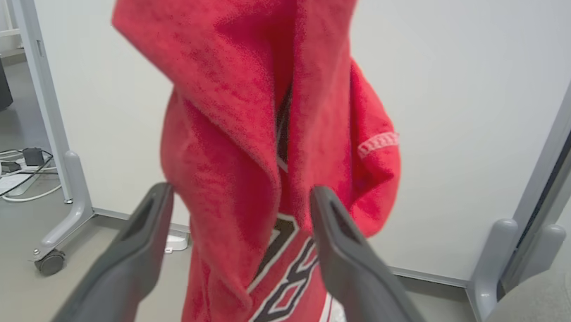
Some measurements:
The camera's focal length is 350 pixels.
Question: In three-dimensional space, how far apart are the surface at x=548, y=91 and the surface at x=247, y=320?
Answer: Somewhere around 615 millimetres.

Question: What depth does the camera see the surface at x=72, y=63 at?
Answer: The camera is 689 millimetres from the surface at x=72, y=63.

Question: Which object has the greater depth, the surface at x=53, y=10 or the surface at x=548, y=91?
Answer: The surface at x=53, y=10.

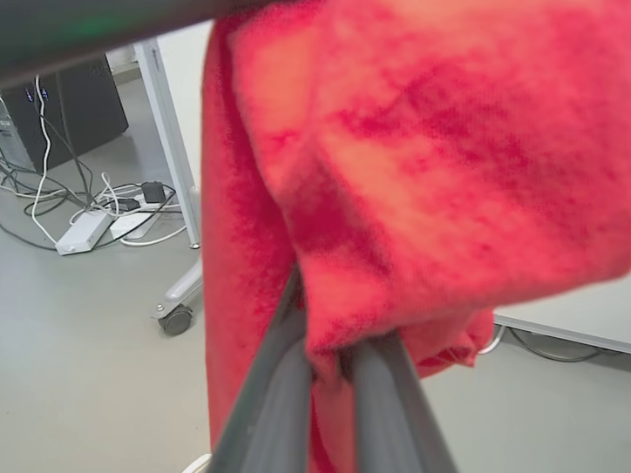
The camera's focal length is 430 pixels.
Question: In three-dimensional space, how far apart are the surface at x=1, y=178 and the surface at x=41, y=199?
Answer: Somewhere around 377 millimetres.

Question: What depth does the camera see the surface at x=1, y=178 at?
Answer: The camera is 1694 millimetres from the surface at x=1, y=178.

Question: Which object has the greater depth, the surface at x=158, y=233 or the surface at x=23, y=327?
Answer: The surface at x=158, y=233.

